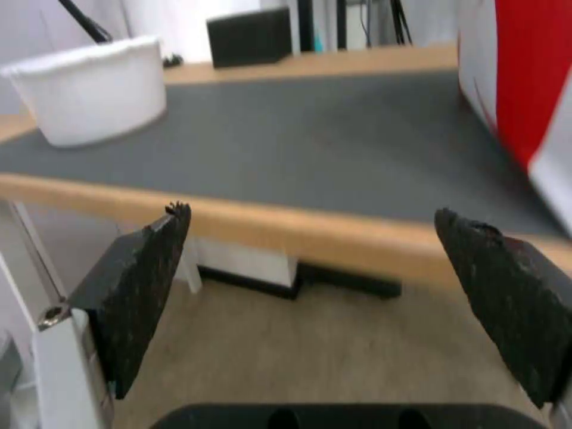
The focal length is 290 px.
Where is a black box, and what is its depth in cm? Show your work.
Position in the image: (257, 37)
Edge pixels: (210, 45), (290, 33)
Span in the image = sqrt((290 - 210)**2 + (45 - 33)**2) = 81 px
Real span ~ 22.2 cm
Depth = focal length * real span / span in the image = 290 * 22.2 / 81 = 79.5 cm
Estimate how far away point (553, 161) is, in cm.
18.3
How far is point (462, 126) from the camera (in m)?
0.31
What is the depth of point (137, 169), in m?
0.36
